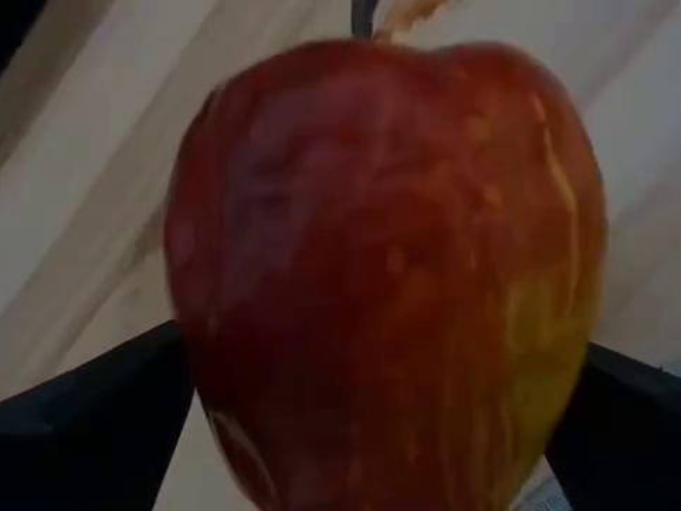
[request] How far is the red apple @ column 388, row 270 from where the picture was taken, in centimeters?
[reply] 6.3 centimeters
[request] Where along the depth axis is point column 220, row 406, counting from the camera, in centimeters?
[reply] 7.3 centimeters
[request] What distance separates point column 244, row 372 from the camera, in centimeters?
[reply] 6.9 centimeters
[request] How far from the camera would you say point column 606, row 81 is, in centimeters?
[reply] 11.2 centimeters
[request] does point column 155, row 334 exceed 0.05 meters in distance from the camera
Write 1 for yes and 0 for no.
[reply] 1
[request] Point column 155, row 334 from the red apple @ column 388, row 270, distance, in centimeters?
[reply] 5.2 centimeters
